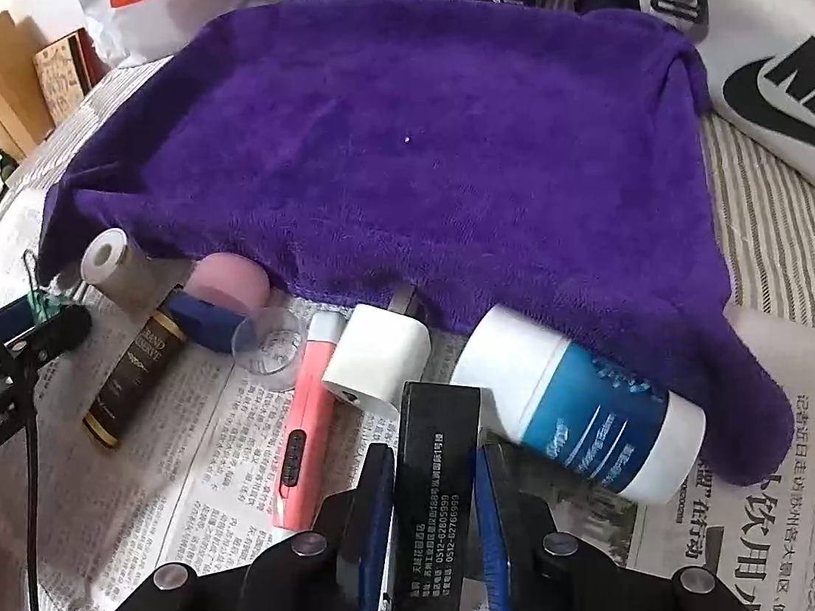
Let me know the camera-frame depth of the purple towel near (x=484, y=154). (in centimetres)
20.3 centimetres
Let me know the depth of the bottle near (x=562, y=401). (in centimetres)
11.7 centimetres
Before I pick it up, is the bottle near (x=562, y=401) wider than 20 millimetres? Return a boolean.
true
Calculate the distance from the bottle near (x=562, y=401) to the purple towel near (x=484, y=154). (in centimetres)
13.6 centimetres
